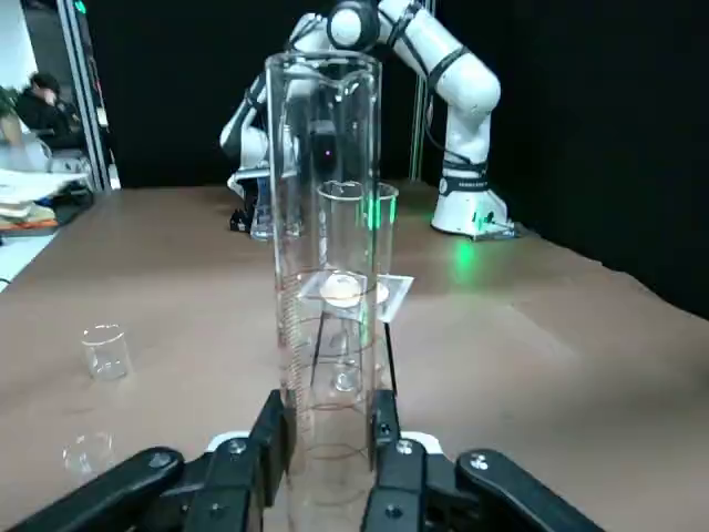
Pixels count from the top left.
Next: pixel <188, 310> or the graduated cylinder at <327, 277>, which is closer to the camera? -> The graduated cylinder at <327, 277>
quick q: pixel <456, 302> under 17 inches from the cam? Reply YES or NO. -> NO
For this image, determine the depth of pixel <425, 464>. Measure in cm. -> 10.2 centimeters
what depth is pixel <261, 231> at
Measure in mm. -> 1049 millimeters
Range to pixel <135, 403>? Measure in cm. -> 50.7 centimeters
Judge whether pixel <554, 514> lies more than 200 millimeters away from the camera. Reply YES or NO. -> NO
